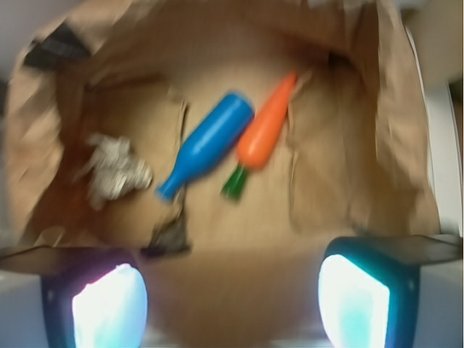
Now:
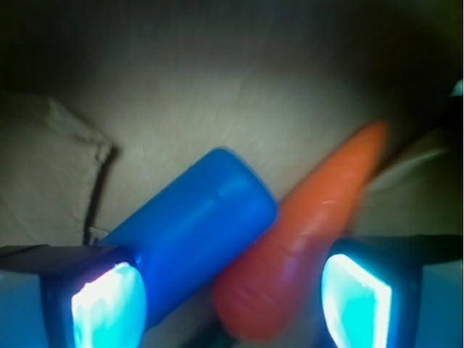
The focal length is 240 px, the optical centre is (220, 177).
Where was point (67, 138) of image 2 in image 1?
[168, 102]
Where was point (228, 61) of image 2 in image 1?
[227, 59]
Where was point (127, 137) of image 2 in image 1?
[192, 98]
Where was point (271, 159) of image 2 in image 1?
[253, 95]
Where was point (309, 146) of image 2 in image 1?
[269, 87]
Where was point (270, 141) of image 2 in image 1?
[251, 88]
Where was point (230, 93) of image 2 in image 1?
[231, 72]
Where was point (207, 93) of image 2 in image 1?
[221, 74]
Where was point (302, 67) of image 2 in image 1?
[258, 54]
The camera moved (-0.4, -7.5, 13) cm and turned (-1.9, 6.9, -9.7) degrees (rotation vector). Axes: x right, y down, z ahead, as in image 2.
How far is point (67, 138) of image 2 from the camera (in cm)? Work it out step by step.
Match in image 1: (168, 102)
Lens distortion: too large to triangulate
Estimated depth ≈ 9.1 cm
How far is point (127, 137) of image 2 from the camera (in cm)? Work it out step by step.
Match in image 1: (192, 98)
Lens distortion: small
Without the rotation = (192, 98) rotated by (1.9, -6.9, 9.7) degrees = (177, 81)
Disparity in y = 81 − 137 = -56 px
Pixels from centre = 81 − 177 = -96 px
Depth = (focal length × move down − pixels from centre × move ahead) ÷ disparity = (240 × (-7.5) − (-96) × 13) ÷ (-56) = (-1800 − (-1248)) ÷ (-56) = -552 ÷ (-56) = 9.9 cm
